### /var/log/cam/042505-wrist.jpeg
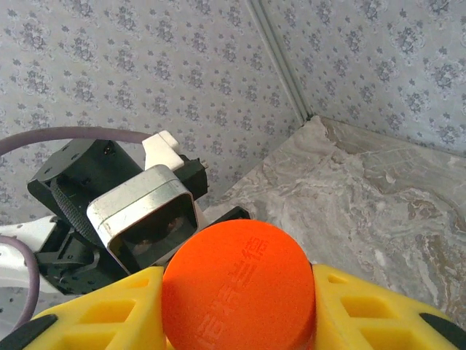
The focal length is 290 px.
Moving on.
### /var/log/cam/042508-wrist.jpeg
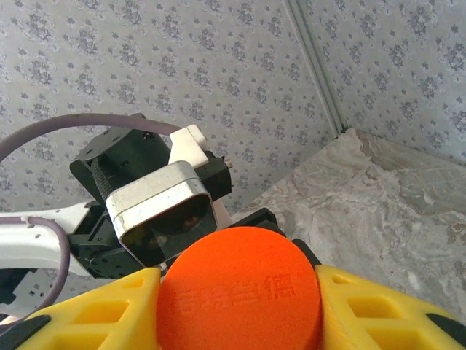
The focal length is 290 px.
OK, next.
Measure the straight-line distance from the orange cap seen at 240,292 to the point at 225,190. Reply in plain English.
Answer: About 76 millimetres.
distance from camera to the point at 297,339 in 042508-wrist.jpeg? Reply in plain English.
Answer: Around 68 millimetres.
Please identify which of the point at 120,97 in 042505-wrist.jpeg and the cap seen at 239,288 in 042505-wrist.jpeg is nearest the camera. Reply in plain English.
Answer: The cap seen at 239,288 in 042505-wrist.jpeg, by the look of it.
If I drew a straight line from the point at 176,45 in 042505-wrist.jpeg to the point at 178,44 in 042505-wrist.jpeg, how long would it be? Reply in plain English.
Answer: Just about 6 millimetres.
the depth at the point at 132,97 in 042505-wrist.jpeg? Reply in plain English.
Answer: It's 684 millimetres away.
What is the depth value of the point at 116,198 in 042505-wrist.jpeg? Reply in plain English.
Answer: Estimated at 122 millimetres.
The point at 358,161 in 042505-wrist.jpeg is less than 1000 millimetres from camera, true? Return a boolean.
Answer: true
